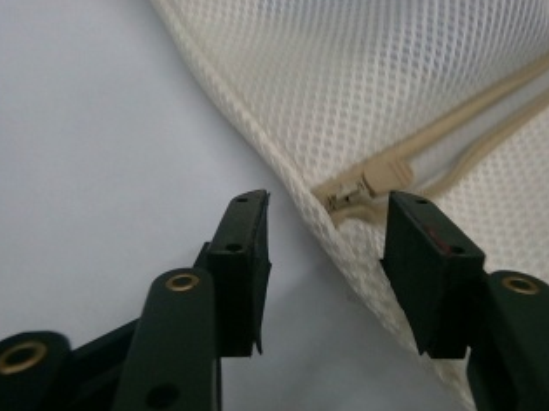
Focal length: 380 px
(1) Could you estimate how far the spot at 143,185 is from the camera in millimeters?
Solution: 144
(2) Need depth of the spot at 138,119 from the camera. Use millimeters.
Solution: 163
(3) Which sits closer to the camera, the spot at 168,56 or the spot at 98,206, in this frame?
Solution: spot at 98,206
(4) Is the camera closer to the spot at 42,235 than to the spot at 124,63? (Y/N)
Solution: Y.
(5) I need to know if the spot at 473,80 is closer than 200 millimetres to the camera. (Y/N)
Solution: Y.
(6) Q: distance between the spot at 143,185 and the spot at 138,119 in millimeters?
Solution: 36
